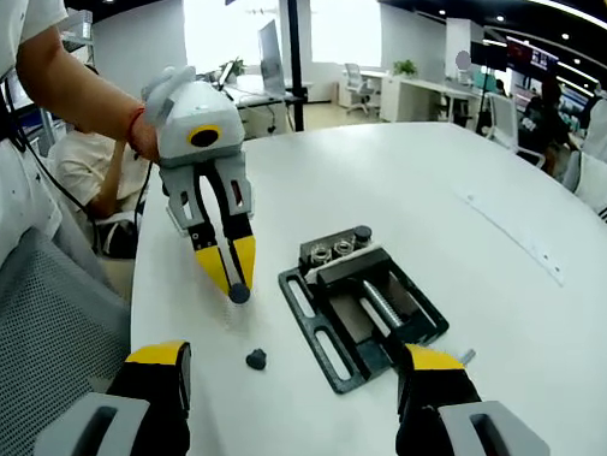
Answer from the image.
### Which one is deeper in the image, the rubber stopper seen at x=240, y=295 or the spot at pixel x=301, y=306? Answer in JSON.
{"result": "spot at pixel x=301, y=306"}

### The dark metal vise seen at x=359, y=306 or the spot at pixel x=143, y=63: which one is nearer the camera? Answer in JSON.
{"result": "dark metal vise seen at x=359, y=306"}

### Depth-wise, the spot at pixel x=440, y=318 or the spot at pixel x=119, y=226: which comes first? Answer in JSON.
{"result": "spot at pixel x=440, y=318"}

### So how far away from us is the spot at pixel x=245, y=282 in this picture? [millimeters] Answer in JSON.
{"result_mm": 222}

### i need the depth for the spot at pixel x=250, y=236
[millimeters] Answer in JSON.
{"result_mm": 230}

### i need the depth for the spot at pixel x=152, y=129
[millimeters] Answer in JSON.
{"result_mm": 222}

